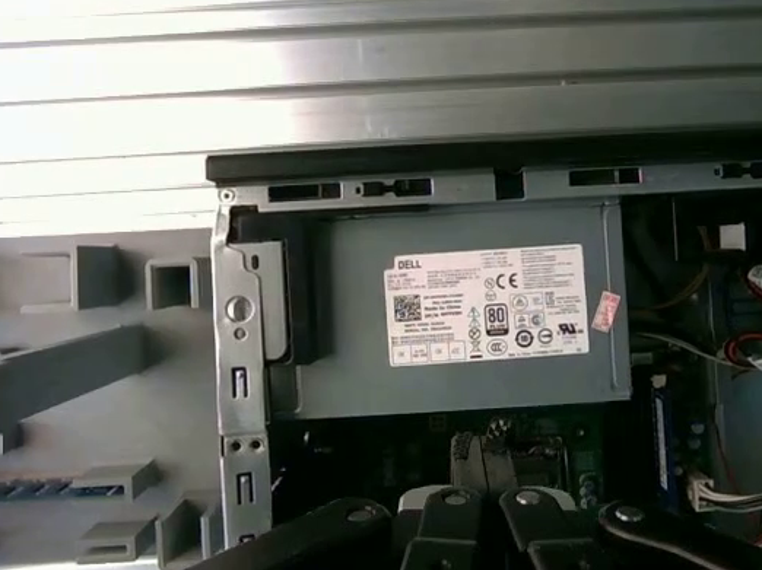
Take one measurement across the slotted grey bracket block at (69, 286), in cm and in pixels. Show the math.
True size: about 3.4 cm
Endpoints: (67, 252), (72, 310)
Size in pixels = sqrt((72 - 67)^2 + (310 - 252)^2) = 58 px
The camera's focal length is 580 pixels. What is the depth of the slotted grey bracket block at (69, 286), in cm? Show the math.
Depth = focal length * true size / size in pixels = 580 * 3.4 / 58 = 34.0 cm
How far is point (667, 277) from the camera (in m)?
0.376
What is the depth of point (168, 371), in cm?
36.9
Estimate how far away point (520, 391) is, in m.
0.223
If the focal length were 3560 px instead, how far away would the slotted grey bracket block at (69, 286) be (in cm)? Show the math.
Depth = focal length * true size / size in pixels = 3560 * 3.4 / 58 = 208.7 cm
